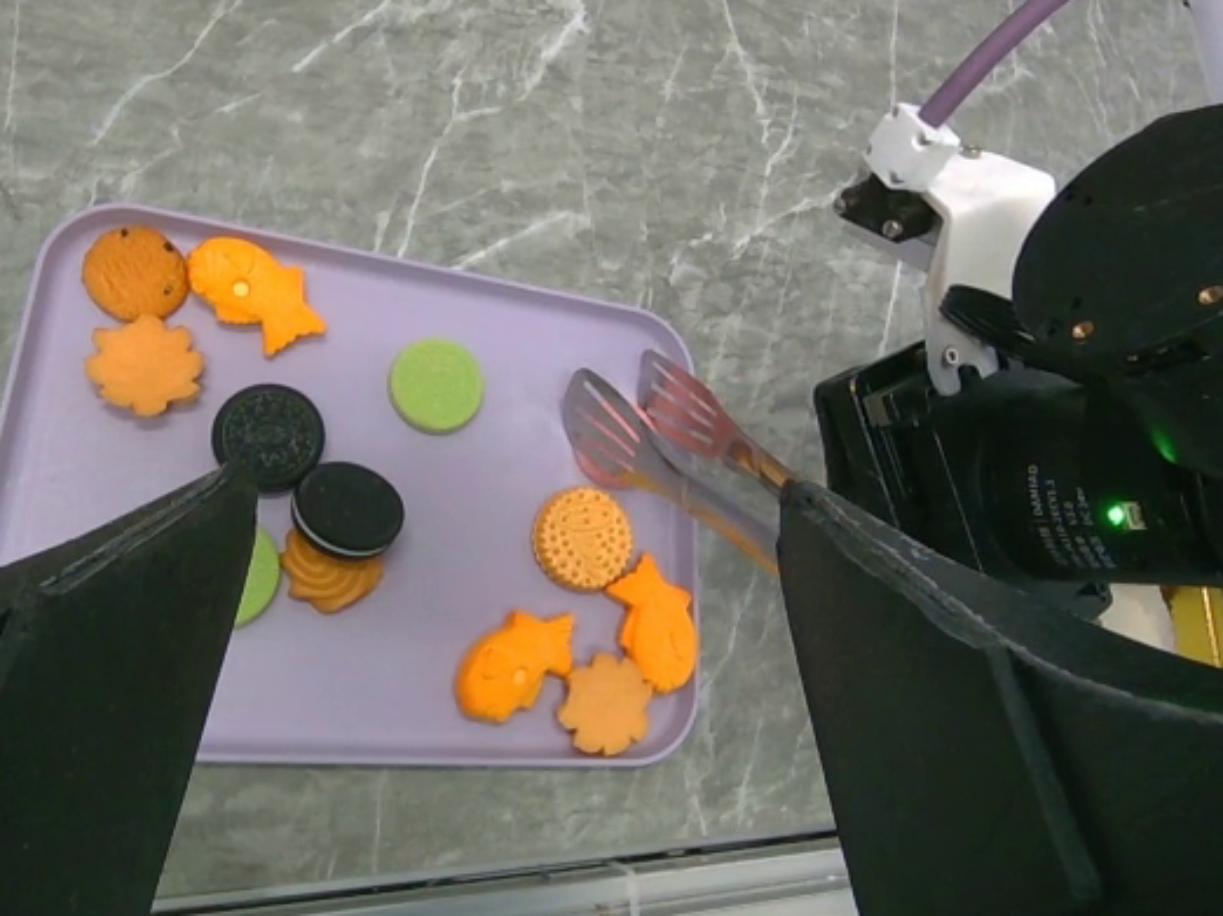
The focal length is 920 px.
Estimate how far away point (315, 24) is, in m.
0.467
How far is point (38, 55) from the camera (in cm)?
40.6
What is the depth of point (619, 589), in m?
0.428
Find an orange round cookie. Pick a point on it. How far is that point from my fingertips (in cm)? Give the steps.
Where the fingertips would meet: at (513, 494), depth: about 14.9 cm
Orange round cookie: at (582, 530), depth: about 42.7 cm
Forward = object depth - fingertip depth = 42.7 - 14.9 = 27.8 cm
Right of the fingertips: about 2.1 cm
Down from the fingertips: about 5.0 cm
Distance = sqrt(forward^2 + right^2 + down^2) = sqrt(27.8^2 + 2.1^2 + 5.0^2) = 28.3 cm
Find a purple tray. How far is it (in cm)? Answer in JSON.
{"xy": [352, 685], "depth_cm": 37.7}
